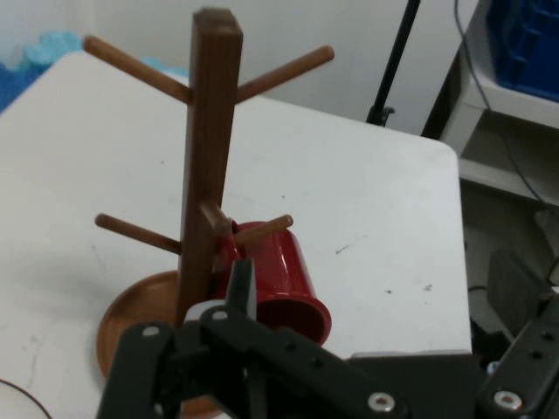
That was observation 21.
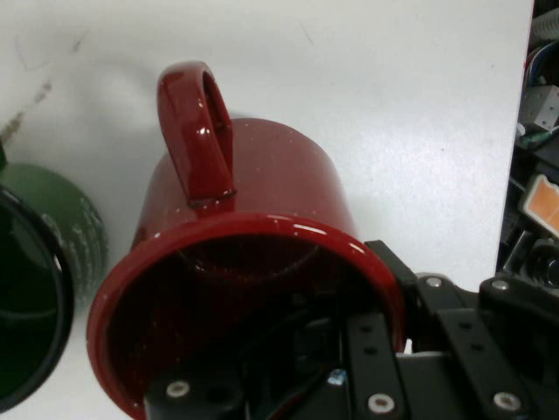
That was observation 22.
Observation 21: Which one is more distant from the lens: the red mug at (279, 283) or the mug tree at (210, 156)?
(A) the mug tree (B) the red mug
(B)

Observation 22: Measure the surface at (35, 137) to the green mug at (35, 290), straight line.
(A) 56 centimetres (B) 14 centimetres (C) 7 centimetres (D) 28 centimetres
(C)

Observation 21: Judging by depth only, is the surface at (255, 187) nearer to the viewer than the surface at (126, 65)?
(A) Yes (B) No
(B)

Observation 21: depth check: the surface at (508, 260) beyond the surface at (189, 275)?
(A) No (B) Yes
(A)

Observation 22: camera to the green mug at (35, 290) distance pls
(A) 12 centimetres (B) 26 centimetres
(B)

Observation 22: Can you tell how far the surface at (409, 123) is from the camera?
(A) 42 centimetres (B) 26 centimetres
(B)

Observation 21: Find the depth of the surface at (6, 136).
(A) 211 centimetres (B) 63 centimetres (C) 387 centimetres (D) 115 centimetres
(B)

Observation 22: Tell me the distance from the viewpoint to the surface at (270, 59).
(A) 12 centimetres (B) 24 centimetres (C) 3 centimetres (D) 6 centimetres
(B)

